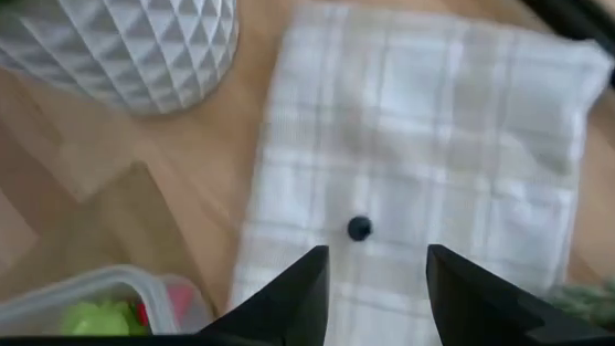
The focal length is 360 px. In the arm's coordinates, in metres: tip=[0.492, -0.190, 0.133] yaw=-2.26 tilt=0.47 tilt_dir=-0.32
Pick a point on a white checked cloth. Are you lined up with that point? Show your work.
White checked cloth: pixel (424, 132)
Where the gripper would land: (400, 243)
Error right in the image ≈ 0.016 m
Error up in the image ≈ 0.067 m
Image right, in the arm's axes = (cos(yaw), sin(yaw)) = (cos(-2.26), sin(-2.26)) = (-0.636, -0.772)
Image up, in the arm's axes = (-sin(yaw), cos(yaw)) = (0.772, -0.636)
Move = error right × image right + error up × image up = 0.016 × (-0.636, -0.772) + 0.067 × (0.772, -0.636) = (0.042, -0.055) m
Target = tip + move = (0.492, -0.190) + (0.042, -0.055) = (0.534, -0.245) m
Length of the move = √(0.042² + (-0.055)²) = 0.069 m
Lined up (within 0.02 m)? 0.069 ≥ 0.02, so no
